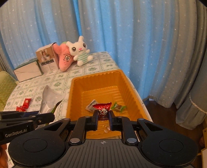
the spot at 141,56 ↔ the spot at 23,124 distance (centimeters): 88.9
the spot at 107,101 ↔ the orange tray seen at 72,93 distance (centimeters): 13.2
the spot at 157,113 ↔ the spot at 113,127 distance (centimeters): 124.3
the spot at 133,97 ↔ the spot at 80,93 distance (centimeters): 22.6
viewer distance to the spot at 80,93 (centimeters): 40.8
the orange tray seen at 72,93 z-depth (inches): 13.2
